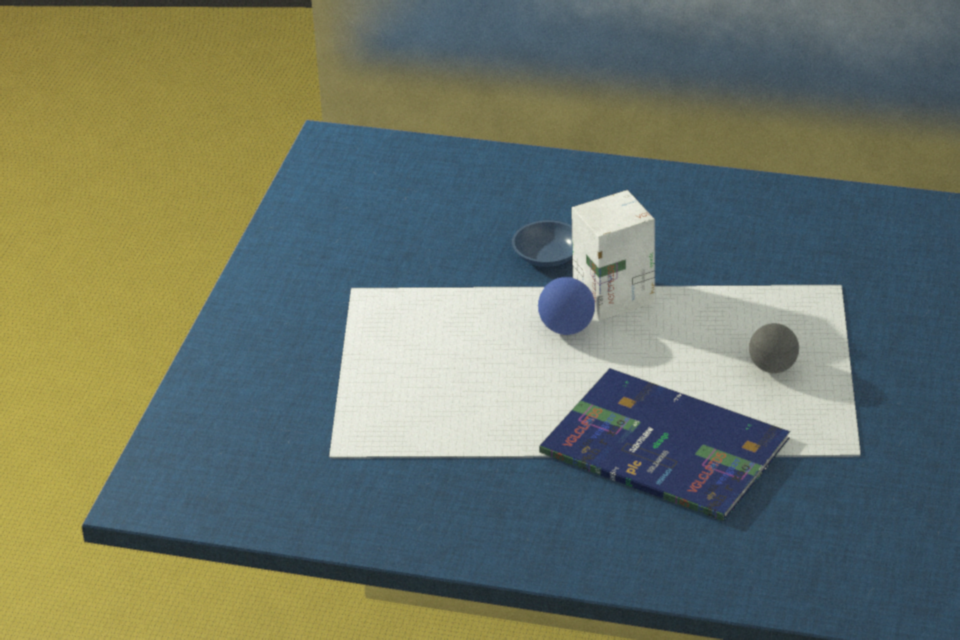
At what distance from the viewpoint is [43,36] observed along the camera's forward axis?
5.451 m

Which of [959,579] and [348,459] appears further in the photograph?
[348,459]

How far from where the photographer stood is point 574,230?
306.1cm

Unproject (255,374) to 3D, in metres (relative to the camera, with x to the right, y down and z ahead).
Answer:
(-0.257, 0.062, 3.025)

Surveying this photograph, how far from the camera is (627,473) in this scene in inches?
111.98

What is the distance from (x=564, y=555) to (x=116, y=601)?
150.5cm

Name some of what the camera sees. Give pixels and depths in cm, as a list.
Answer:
- ball (774,348): 294.8 cm
- bowl (544,243): 319.8 cm

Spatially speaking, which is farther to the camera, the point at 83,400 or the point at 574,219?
the point at 83,400

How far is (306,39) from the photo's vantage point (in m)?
5.402

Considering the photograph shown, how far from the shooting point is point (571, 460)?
9.418ft

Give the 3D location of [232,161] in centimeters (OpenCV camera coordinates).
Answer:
(-47.5, -30.4, 506.0)

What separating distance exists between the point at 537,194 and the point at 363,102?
34.8 centimetres

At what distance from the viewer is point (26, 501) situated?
4302mm

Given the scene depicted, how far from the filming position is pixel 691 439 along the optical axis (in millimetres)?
2885

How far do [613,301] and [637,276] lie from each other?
0.040m

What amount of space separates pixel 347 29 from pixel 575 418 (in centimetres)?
77.2

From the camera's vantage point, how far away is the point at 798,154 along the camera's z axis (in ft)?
11.118

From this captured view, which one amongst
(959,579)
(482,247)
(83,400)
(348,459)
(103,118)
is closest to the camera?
(959,579)
